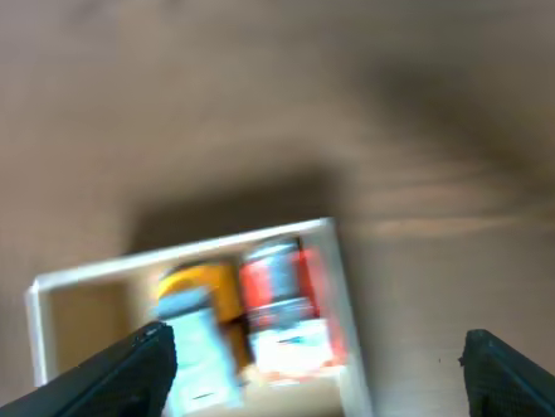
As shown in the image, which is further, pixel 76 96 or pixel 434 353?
pixel 76 96

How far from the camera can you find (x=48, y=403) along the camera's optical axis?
6.7cm

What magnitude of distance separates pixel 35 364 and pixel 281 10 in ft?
1.26

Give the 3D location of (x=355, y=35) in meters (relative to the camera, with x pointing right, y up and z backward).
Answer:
(0.072, 0.158, -0.367)

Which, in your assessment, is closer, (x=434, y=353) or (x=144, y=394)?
(x=144, y=394)

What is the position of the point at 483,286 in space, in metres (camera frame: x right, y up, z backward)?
(0.170, -0.064, -0.320)

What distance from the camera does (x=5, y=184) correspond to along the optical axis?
39.9 centimetres

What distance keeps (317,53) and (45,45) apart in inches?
10.35

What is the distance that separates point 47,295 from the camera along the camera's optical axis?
276mm

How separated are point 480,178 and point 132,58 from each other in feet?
1.10

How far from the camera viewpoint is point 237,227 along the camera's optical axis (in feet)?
1.18

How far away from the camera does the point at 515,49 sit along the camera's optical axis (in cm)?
34.2

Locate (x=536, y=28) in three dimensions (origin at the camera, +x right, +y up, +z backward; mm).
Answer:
(232, 161, -342)

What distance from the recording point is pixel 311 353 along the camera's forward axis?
0.26 meters

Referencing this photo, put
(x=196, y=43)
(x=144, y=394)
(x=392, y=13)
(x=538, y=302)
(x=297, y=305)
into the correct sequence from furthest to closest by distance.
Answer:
(x=196, y=43) > (x=392, y=13) > (x=538, y=302) > (x=297, y=305) > (x=144, y=394)

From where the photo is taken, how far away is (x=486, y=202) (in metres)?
0.33

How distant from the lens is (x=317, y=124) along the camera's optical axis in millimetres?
361

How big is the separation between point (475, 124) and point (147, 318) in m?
0.33

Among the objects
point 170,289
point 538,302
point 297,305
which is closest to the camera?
point 297,305

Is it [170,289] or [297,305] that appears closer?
[297,305]

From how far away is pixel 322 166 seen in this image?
1.165 feet

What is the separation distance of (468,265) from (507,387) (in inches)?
11.03

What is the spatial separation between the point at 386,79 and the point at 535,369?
1.071 ft
